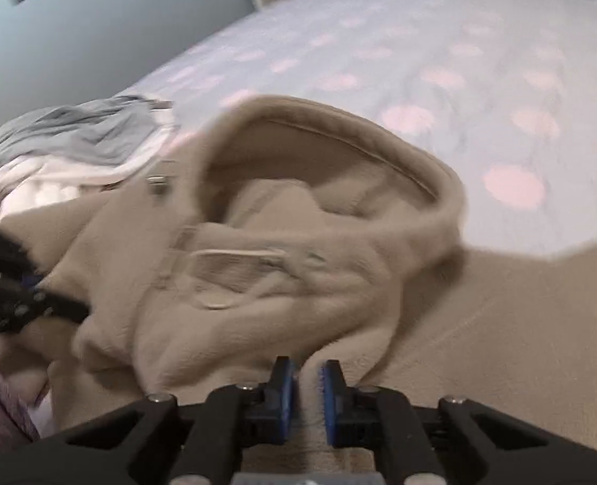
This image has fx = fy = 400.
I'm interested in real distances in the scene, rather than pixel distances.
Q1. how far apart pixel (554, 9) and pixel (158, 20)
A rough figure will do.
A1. About 174 cm

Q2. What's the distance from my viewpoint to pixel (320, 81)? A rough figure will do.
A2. About 68 cm

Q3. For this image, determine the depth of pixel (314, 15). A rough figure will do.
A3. About 107 cm

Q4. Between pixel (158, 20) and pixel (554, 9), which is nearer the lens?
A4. Pixel (554, 9)

